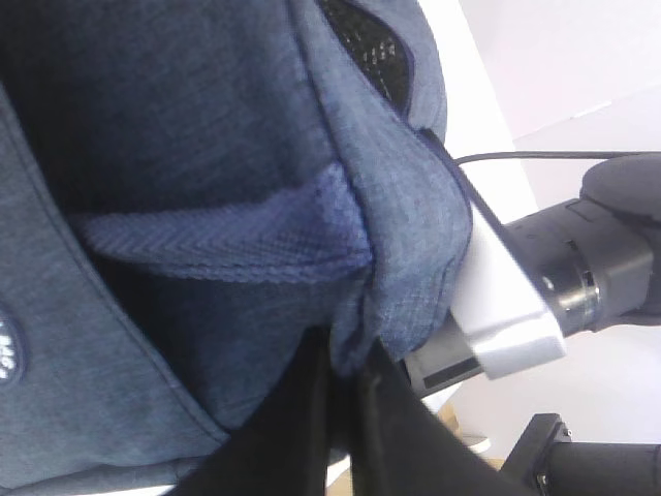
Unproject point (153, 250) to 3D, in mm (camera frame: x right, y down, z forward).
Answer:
(-38, 3, 106)

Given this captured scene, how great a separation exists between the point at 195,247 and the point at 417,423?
0.06 meters

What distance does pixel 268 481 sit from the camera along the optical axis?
0.206 ft

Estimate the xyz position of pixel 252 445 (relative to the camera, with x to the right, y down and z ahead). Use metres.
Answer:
(-0.011, 0.030, 0.072)

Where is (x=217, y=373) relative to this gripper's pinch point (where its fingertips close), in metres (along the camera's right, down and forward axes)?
(-0.031, 0.002, 0.004)

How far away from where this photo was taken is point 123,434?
0.13 metres

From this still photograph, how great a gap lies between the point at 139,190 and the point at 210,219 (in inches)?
0.72

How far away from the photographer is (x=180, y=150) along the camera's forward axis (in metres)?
0.11

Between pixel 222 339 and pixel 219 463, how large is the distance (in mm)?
56

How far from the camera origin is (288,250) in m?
0.10

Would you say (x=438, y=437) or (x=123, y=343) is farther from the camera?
(x=123, y=343)

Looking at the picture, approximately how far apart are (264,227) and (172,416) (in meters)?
0.06

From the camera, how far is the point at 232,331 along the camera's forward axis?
121 millimetres

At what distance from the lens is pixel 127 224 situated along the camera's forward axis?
4.32 inches

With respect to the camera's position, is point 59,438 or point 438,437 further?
point 59,438

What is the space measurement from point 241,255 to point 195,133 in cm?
2.7

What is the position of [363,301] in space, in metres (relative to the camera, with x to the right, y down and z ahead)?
(0.006, 0.014, 0.103)

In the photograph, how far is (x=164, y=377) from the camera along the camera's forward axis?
11.9cm

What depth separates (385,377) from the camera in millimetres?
94

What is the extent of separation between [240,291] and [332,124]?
4.6 centimetres

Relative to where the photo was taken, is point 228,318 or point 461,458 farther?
point 228,318

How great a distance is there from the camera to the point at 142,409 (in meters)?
0.12

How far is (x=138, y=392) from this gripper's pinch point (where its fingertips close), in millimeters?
48
